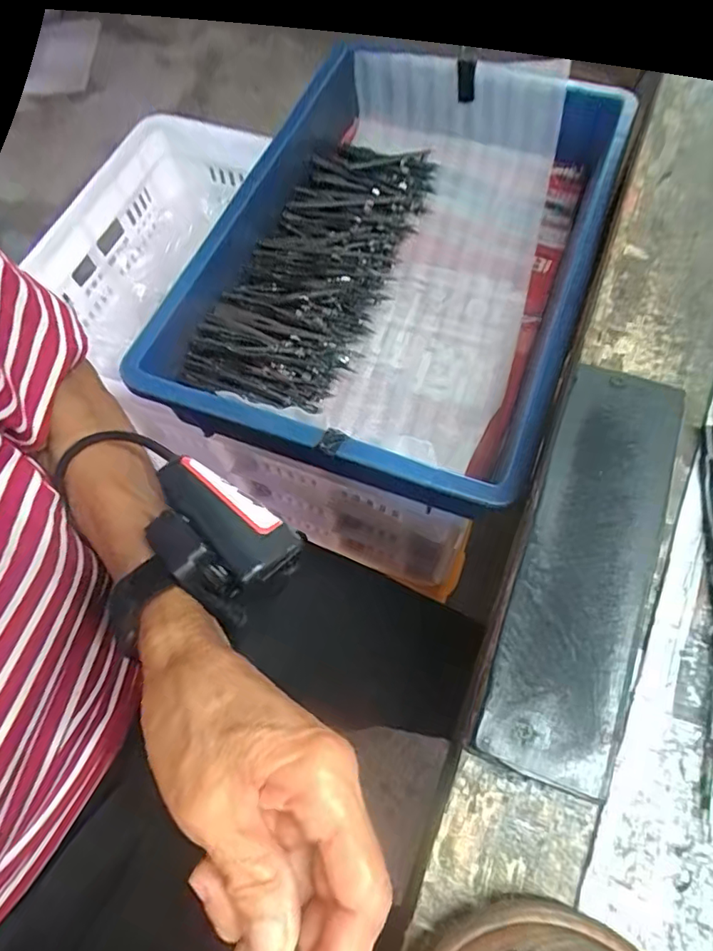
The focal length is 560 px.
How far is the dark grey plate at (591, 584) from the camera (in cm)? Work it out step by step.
Opposite edges: (635, 376), (534, 778)
True span ≈ 20.4 cm
Span in pixels = √((635 − 534)² + (778 − 376)²) = 414 px
Distance = focal length × true span / span in pixels = 560 × 20.4 / 414 = 27.6 cm
